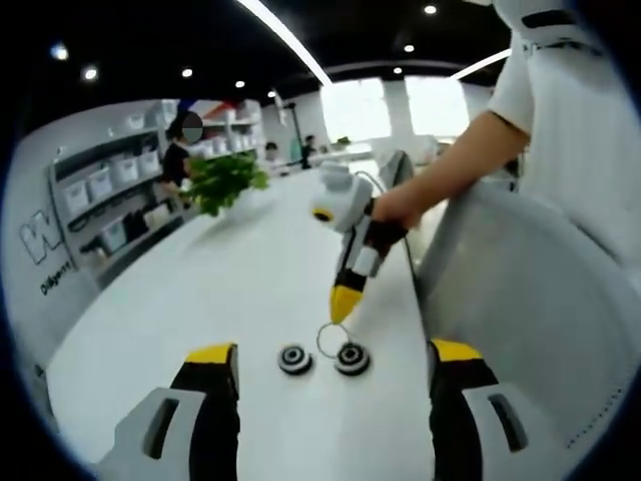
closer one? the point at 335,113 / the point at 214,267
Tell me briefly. Going with the point at 214,267.
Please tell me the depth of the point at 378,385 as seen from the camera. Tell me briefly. The depth is 20.1 centimeters.
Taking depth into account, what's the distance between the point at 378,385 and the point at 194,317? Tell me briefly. Around 36.1 centimeters.
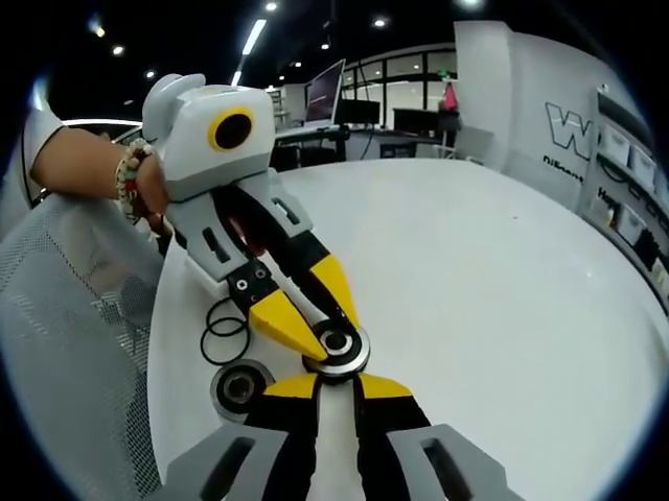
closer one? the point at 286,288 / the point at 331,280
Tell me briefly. Going with the point at 331,280.
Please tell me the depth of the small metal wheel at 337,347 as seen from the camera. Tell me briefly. The depth is 12.6 centimeters.
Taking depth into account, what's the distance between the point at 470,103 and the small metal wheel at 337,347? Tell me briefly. Around 254.9 centimeters.
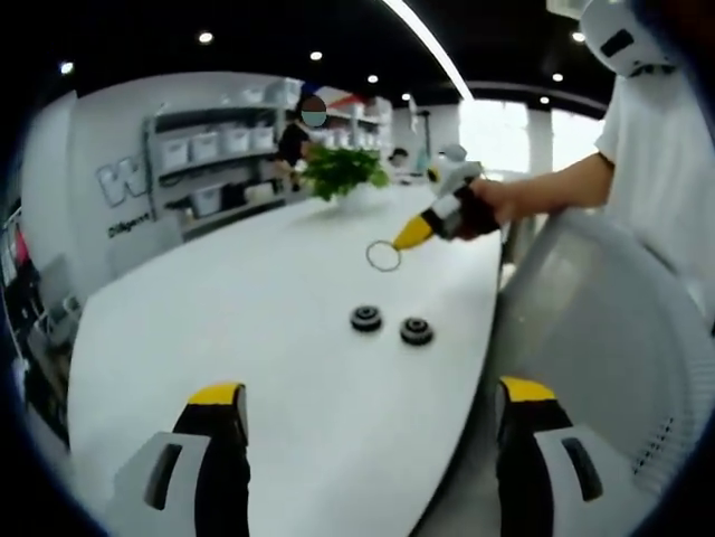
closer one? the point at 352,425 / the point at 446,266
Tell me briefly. Going with the point at 352,425.
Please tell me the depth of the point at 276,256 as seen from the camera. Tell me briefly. The depth is 59.2 centimeters.
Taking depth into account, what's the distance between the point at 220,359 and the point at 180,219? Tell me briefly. Around 211.4 centimeters.
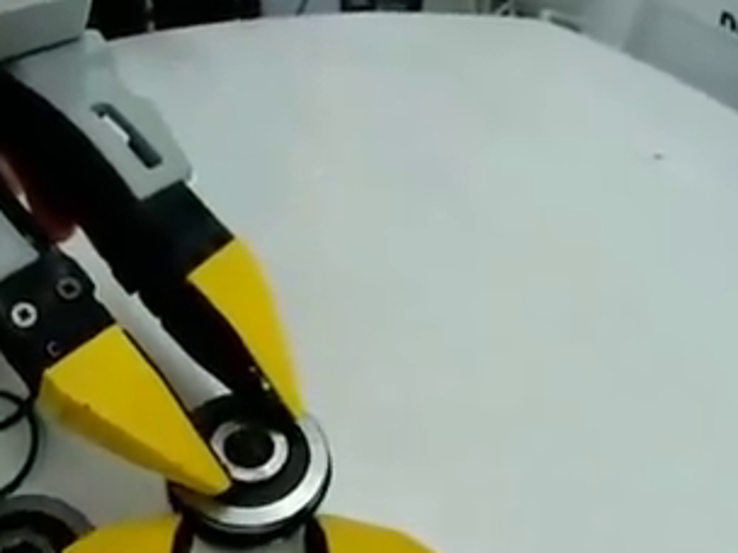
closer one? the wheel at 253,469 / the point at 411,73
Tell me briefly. Going with the wheel at 253,469.
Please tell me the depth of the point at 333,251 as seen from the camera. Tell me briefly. The depth is 22.6 centimeters.
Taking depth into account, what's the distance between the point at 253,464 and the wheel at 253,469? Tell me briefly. Around 0.2 centimeters.
